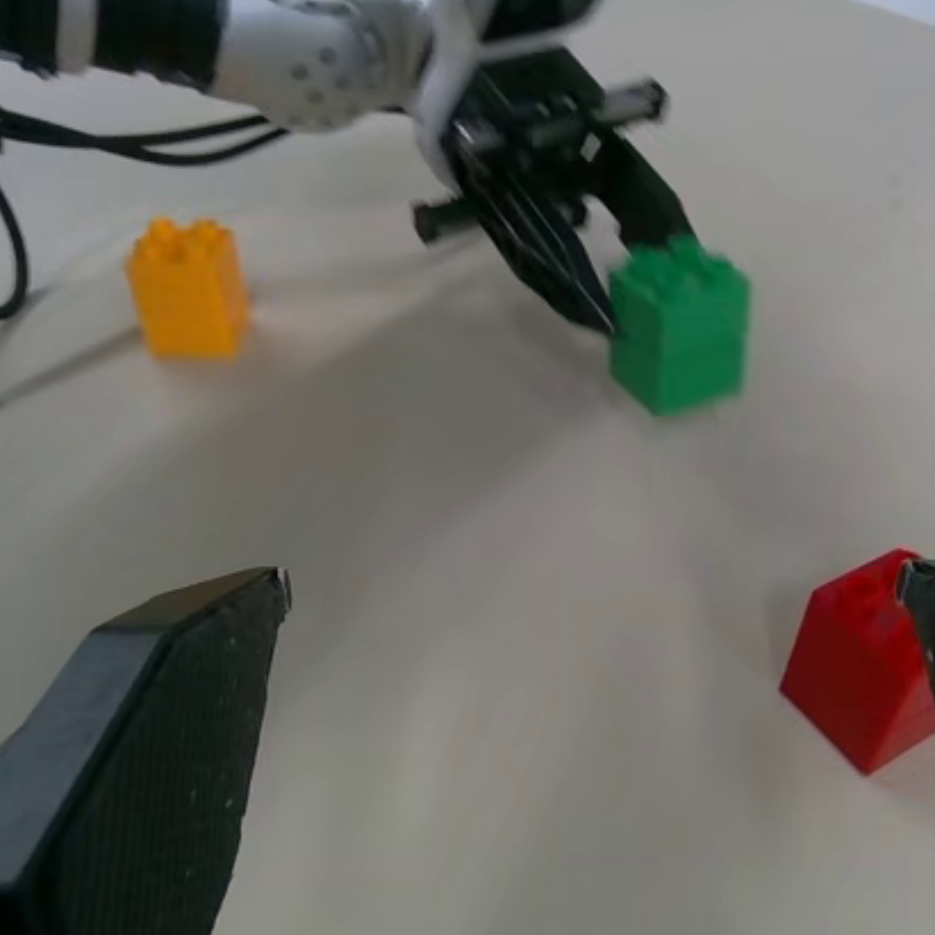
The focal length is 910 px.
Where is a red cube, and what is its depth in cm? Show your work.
Position in the image: (854, 679)
Opposite edges: (842, 577), (869, 773)
Size in pixels = sqrt((869 - 842)^2 + (773 - 577)^2) = 198 px
True size: about 4.6 cm
Depth = focal length * true size / size in pixels = 910 * 4.6 / 198 = 21.1 cm
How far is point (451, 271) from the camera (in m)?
0.388
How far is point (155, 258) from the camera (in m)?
0.315
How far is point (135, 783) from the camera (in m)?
0.065
